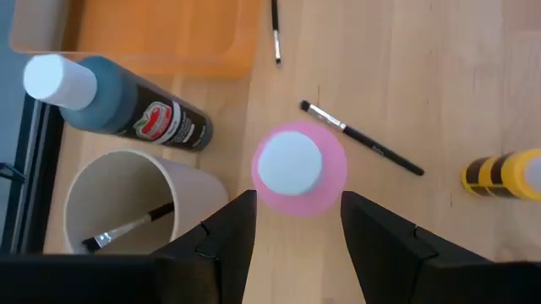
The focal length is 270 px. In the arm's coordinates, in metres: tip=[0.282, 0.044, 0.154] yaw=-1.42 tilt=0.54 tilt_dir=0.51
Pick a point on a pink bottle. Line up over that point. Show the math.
Pink bottle: pixel (300, 170)
Where the gripper would land: (302, 201)
Gap right in the image ≈ 0.001 m
Gap up in the image ≈ 0.013 m
Image right, in the arm's axes = (cos(yaw), sin(yaw)) = (cos(-1.42), sin(-1.42)) = (0.150, -0.989)
Image up, in the arm's axes = (-sin(yaw), cos(yaw)) = (0.989, 0.150)
Move = gap right × image right + gap up × image up = 0.001 × (0.150, -0.989) + 0.013 × (0.989, 0.150) = (0.013, 0.001) m
Goal = tip + move = (0.282, 0.044) + (0.013, 0.001) = (0.295, 0.045) m
Length of the move = √(0.013² + 0.001²) = 0.013 m
Lined up already (within 0.02 m)? 0.013 < 0.02, so yes
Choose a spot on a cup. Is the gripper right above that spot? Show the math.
Cup: pixel (80, 190)
Where the gripper would land: (302, 201)
Gap right in the image ≈ -0.154 m
Gap up in the image ≈ 0.007 m
Image right, in the arm's axes = (cos(yaw), sin(yaw)) = (cos(-1.42), sin(-1.42)) = (0.150, -0.989)
Image up, in the arm's axes = (-sin(yaw), cos(yaw)) = (0.989, 0.150)
Move = gap right × image right + gap up × image up = -0.154 × (0.150, -0.989) + 0.007 × (0.989, 0.150) = (-0.016, 0.153) m
Goal = tip + move = (0.282, 0.044) + (-0.016, 0.153) = (0.266, 0.197) m
Length of the move = √((-0.016)² + 0.153²) = 0.154 m
Lined up (within 0.02 m)? 0.154 ≥ 0.02, so no
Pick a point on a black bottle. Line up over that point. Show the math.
Black bottle: pixel (119, 101)
Where the gripper would land: (302, 201)
Gap right in the image ≈ -0.116 m
Gap up in the image ≈ 0.062 m
Image right, in the arm's axes = (cos(yaw), sin(yaw)) = (cos(-1.42), sin(-1.42)) = (0.150, -0.989)
Image up, in the arm's axes = (-sin(yaw), cos(yaw)) = (0.989, 0.150)
Move = gap right × image right + gap up × image up = -0.116 × (0.150, -0.989) + 0.062 × (0.989, 0.150) = (0.044, 0.124) m
Goal = tip + move = (0.282, 0.044) + (0.044, 0.124) = (0.326, 0.168) m
Length of the move = √(0.044² + 0.124²) = 0.132 m
Lined up already (within 0.02 m)? 0.132 ≥ 0.02, so no
